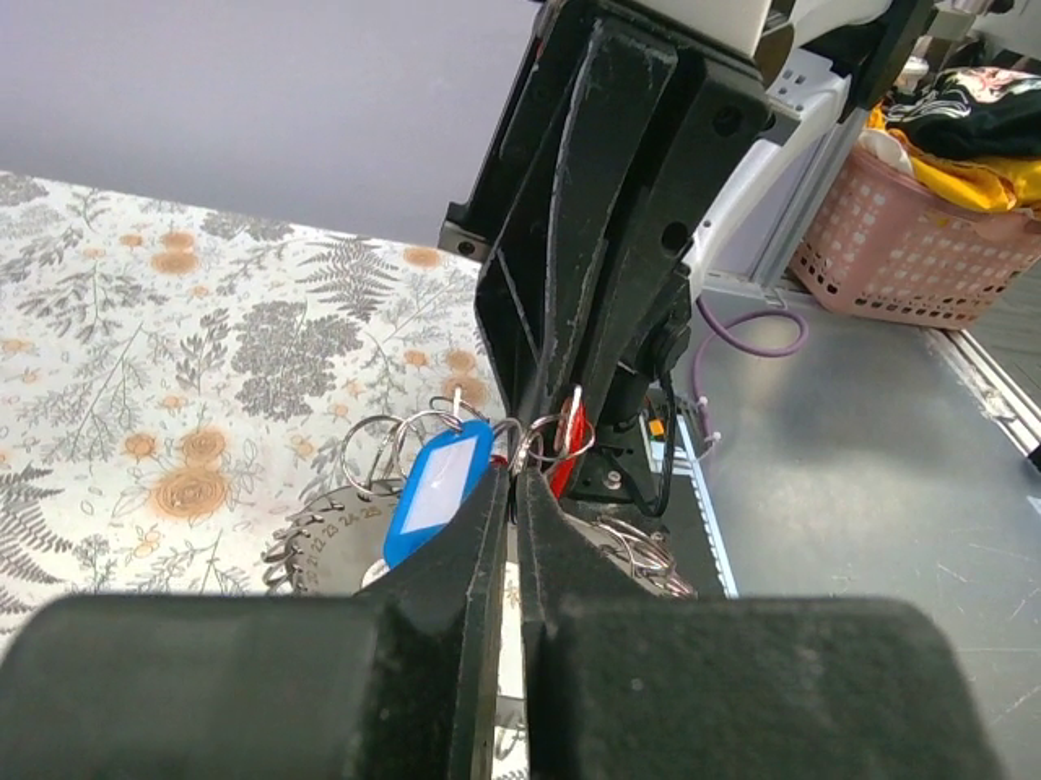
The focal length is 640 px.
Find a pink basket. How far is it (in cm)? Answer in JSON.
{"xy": [895, 252], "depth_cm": 71.4}
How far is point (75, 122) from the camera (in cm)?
67.1
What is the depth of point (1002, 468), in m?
0.62
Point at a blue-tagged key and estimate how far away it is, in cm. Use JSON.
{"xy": [413, 520], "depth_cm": 13.2}
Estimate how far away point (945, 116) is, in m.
0.64
